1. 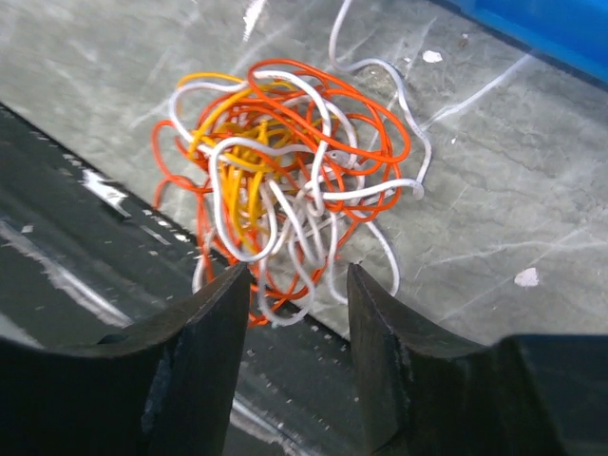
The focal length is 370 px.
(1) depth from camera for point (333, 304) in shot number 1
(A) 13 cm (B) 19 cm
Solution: B
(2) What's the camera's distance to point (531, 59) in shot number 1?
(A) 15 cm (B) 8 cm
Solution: A
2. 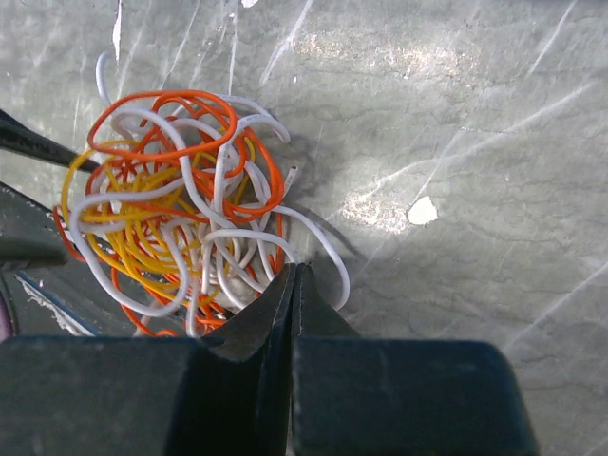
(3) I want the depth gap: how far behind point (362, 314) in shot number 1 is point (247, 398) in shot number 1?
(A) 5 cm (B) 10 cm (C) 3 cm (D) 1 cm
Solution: B
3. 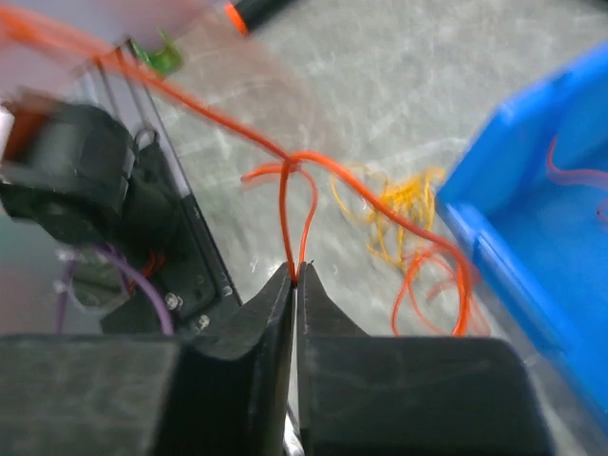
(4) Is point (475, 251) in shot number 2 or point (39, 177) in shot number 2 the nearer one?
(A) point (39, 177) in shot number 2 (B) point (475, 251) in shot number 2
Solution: B
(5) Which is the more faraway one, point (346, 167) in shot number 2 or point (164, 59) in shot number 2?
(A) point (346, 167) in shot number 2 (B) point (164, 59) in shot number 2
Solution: B
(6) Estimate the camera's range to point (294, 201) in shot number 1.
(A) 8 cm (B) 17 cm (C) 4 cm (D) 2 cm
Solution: B
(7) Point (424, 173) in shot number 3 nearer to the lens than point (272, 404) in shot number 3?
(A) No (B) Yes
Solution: A
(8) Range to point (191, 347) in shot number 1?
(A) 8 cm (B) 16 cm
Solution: A
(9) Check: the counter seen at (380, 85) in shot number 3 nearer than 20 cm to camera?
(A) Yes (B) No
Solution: B
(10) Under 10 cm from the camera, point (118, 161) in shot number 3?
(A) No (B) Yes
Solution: A
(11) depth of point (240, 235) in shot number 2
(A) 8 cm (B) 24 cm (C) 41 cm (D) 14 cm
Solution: D
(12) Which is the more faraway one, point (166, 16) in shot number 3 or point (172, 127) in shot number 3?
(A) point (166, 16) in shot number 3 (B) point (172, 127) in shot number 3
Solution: A
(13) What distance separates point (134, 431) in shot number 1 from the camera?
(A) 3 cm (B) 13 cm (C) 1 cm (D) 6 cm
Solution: D
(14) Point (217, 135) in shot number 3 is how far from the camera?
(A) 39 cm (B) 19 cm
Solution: A
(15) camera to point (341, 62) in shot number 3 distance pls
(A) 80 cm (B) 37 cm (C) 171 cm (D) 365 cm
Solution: B
